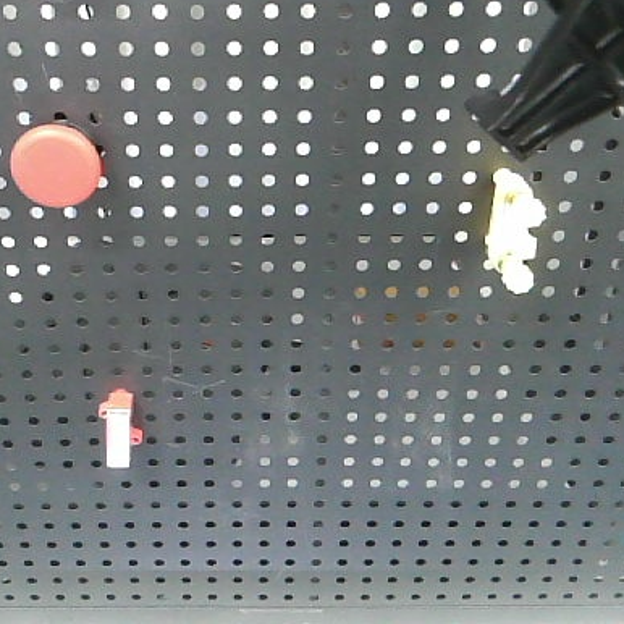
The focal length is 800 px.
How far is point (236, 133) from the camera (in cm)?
36.5
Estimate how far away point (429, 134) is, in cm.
36.5
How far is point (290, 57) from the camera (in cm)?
34.9
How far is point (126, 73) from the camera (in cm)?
35.0
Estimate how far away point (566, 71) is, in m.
0.25
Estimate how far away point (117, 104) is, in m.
0.36
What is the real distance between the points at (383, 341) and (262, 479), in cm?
11.3
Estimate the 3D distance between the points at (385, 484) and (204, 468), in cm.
10.5
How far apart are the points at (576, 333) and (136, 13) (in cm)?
27.5
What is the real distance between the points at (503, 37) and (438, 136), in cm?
5.1
